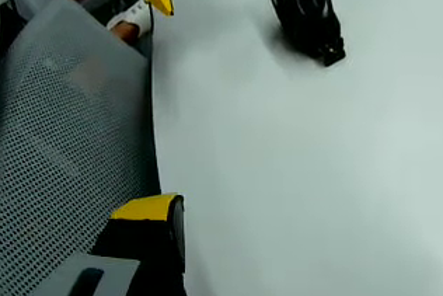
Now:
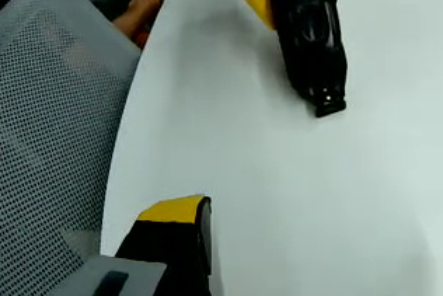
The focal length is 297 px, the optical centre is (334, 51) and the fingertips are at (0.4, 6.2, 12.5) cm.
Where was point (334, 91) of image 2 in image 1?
[335, 44]
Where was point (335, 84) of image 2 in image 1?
[335, 39]
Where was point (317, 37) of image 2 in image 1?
[318, 4]
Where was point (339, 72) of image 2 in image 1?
[336, 30]
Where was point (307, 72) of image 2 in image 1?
[312, 33]
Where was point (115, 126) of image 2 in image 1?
[141, 125]
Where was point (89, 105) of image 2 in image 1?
[115, 110]
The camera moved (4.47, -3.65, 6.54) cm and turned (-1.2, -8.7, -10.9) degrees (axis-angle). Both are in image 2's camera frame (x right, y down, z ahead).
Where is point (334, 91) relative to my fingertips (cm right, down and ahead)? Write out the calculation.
Match in image 1: (335, 44)
Lens distortion: small
With the camera's turn undone = (335, 44) rotated by (1.2, 8.7, 10.9) degrees = (382, 42)
Disparity in y = 42 - 91 = -49 px
Pixels from centre = 42 - 51 = -9 px
Depth = (focal length · move down - pixels from centre · move ahead) / disparity = (297 · (-3.65) - (-9) · 6.54) / (-49) = (-1084.05 - (-58.86)) / (-49) = -1025.19 / (-49) = 20.9 cm
Right of the camera = (x - centre x) · depth / focal length = (334 - 334) · 20.9 / 297 = 0.0 cm
Down from the camera = (y - centre y) · depth / focal length = (91 - 51) · 20.9 / 297 = 2.8 cm
From the fingertips = (right, down, depth) - fingertips = (0.0, 2.8, 20.9) - (0.4, 6.2, 12.5) = (-0.4, -3.4, 8.4) cm
Between the fingers? no
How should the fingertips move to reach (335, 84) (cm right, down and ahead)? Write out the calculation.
Match in image 1: (335, 39)
Lens distortion: small
With the camera's turn undone = (335, 39) rotated by (1.2, 8.7, 10.9) degrees = (383, 37)
Disparity in x = 383 - 335 = 48 px
Pixels from centre = 383 - 334 = 49 px
Depth = (focal length · move right - pixels from centre · move ahead) / disparity = (297 · 4.47 - 49 · 6.54) / 48 = (1327.59 - 320.46) / 48 = 1007.13 / 48 = 21.0 cm
Right of the camera = (x - centre x) · depth / focal length = (335 - 334) · 21.0 / 297 = 0.1 cm
Down from the camera = (y - centre y) · depth / focal length = (84 - 51) · 21.0 / 297 = 2.3 cm
From the fingertips = (right, down, depth) - fingertips = (0.1, 2.3, 21.0) - (0.4, 6.2, 12.5) = (-0.3, -3.9, 8.5) cm
Between the fingers? no
